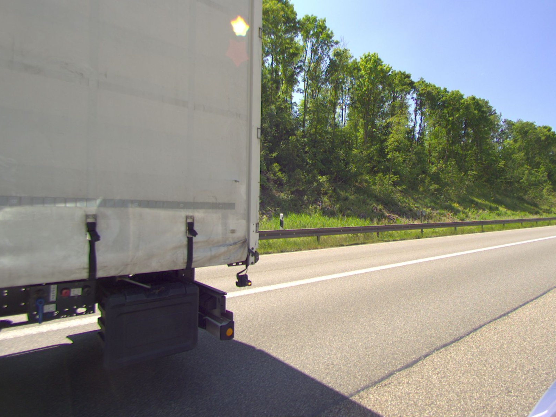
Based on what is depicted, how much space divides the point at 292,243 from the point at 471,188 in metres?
65.4

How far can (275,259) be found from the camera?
1013cm

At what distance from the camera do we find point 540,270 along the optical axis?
790 cm

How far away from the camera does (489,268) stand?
329 inches

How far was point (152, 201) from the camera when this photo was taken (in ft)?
7.84

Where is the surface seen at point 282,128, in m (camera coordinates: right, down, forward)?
(0.04, -0.72, 3.23)

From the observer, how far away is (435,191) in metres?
62.9

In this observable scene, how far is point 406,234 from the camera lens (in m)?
17.6

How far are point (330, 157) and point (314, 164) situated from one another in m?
4.94

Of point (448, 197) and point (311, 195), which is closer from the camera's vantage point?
point (311, 195)

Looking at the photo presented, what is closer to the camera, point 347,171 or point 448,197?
point 347,171

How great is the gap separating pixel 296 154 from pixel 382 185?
50.3 feet

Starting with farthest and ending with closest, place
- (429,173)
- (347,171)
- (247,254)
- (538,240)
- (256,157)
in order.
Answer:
(429,173)
(347,171)
(256,157)
(538,240)
(247,254)

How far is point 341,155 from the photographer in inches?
2036

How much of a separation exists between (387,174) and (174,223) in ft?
145

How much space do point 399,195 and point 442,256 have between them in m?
43.6

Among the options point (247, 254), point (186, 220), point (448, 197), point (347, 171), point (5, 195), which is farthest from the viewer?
point (448, 197)

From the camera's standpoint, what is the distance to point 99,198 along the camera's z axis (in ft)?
7.19

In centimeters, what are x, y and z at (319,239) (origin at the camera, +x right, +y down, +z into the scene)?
(167, 120, 1373)

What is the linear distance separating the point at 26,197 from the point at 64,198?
0.57 feet

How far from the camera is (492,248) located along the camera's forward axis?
12184mm

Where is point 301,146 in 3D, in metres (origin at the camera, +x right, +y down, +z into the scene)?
(2.81, -7.24, 41.32)

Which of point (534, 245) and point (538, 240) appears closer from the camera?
point (534, 245)
